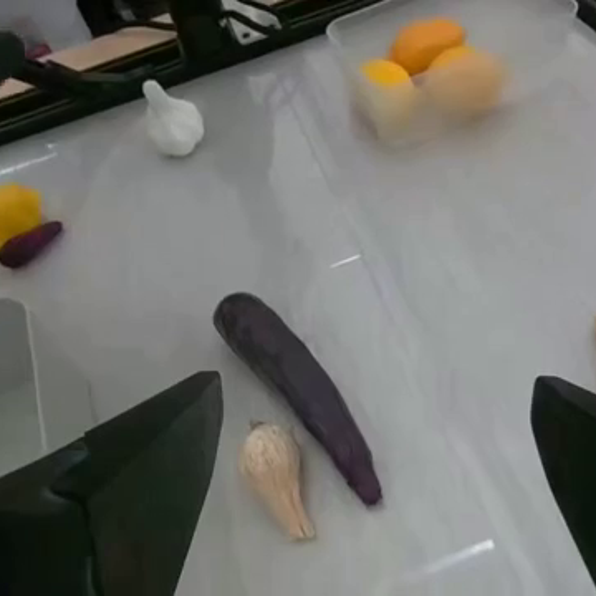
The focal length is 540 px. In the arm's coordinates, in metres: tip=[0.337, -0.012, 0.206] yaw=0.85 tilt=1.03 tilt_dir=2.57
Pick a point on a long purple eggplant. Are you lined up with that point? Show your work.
Long purple eggplant: at (254, 330)
Spot straight below the gripper: (449, 582)
Gap right in the picture ≈ -0.102 m
Gap up in the picture ≈ 0.141 m
Picture right, in the arm's axes = (cos(yaw), sin(yaw)) = (cos(0.85), sin(0.85)) = (0.660, 0.751)
Picture up, in the arm's axes = (-sin(yaw), cos(yaw)) = (-0.751, 0.660)
Move = gap right × picture right + gap up × picture up = -0.102 × (0.660, 0.751) + 0.141 × (-0.751, 0.660) = (-0.173, 0.016) m
New position = tip + move = (0.337, -0.012) + (-0.173, 0.016) = (0.164, 0.004) m
Distance to move = √((-0.173)² + 0.016²) = 0.174 m
Lined up (within 0.02 m)? 0.174 ≥ 0.02, so no
